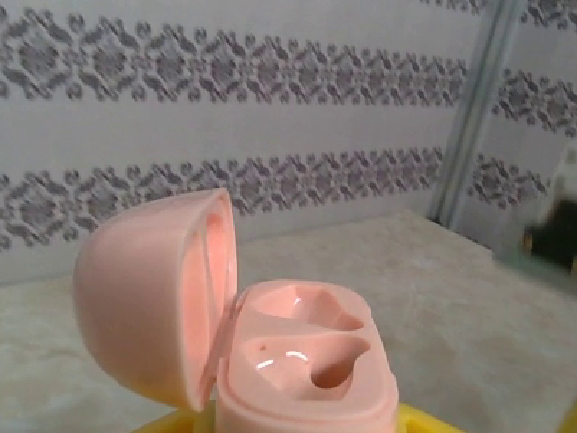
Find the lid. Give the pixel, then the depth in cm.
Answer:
[151,298], 6.0 cm

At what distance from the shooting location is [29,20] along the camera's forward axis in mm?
441

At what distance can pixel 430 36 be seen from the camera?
766mm

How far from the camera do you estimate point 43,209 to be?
19.83 inches

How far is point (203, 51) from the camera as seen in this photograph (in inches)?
21.65

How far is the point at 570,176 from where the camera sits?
0.590 feet

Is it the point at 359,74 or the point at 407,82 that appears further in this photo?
the point at 407,82

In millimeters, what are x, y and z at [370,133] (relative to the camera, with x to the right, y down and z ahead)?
(110, -111, 759)

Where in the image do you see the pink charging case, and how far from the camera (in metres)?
[310, 377], 0.073 metres

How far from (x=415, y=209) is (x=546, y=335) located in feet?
1.145

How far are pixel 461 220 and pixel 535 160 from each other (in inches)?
6.21

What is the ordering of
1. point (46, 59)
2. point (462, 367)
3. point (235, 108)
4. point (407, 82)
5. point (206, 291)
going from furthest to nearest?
1. point (407, 82)
2. point (235, 108)
3. point (462, 367)
4. point (46, 59)
5. point (206, 291)

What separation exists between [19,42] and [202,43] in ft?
0.547

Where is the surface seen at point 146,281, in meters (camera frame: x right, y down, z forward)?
(-0.015, 0.007, 0.061)

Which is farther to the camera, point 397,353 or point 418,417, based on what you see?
point 397,353

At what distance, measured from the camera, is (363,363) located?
7.0cm

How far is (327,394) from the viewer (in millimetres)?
69

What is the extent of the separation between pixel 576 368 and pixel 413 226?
33.5cm

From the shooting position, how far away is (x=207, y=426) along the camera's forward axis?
77 mm
